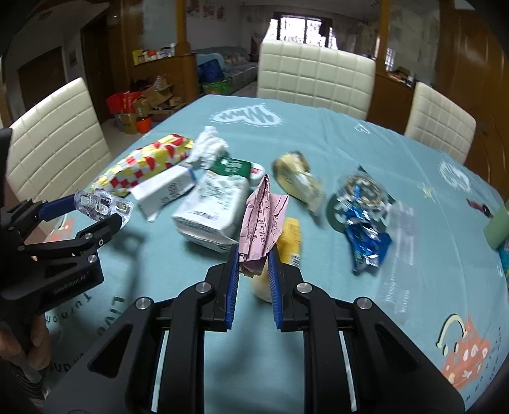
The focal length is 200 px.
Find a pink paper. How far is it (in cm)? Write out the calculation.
Pixel: (264, 216)
Opposite edges: (242, 220), (282, 228)
Span in pixels = sqrt((282 - 242)^2 + (228 - 220)^2) = 41 px
Physical span: about 2.6 cm
Depth = focal length * physical span / span in pixels = 200 * 2.6 / 41 = 12.7 cm
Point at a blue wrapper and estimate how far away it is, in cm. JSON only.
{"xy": [370, 245], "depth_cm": 17.6}
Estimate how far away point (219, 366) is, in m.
0.116
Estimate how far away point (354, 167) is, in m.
0.300
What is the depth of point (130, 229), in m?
0.204
